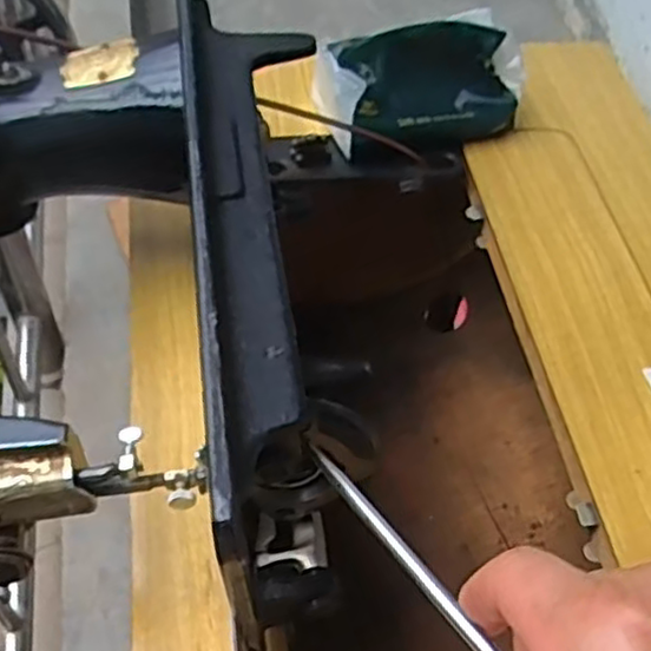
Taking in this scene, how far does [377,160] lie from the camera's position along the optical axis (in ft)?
2.02

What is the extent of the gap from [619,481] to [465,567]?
0.20 metres

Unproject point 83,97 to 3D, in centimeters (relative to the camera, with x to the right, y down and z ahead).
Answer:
(-12.6, -11.8, 42.7)

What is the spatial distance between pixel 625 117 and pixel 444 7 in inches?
67.00

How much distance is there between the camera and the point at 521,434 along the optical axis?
25.92 inches

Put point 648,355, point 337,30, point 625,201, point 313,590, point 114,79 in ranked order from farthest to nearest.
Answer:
1. point 337,30
2. point 625,201
3. point 648,355
4. point 114,79
5. point 313,590

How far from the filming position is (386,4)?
86.68 inches

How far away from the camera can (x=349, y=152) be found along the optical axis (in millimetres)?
617

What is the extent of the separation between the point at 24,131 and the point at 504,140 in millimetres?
383

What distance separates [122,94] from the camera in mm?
428

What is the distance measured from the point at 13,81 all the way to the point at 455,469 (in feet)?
1.44

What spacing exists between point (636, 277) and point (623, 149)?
142 millimetres

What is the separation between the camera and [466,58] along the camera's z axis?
62.7 centimetres

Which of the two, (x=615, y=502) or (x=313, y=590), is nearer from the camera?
(x=313, y=590)

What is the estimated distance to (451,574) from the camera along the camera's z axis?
61.9 centimetres

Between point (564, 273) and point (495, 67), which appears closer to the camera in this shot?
point (564, 273)

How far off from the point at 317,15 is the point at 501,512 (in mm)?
1797

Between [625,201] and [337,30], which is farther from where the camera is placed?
[337,30]

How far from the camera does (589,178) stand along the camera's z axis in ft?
2.06

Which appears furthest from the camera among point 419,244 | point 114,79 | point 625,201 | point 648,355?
point 419,244

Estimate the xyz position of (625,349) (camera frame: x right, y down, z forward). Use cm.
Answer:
(19.5, 1.6, 51.8)

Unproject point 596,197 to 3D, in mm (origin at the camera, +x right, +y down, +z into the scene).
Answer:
(206, -97, 615)

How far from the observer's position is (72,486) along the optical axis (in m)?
0.32
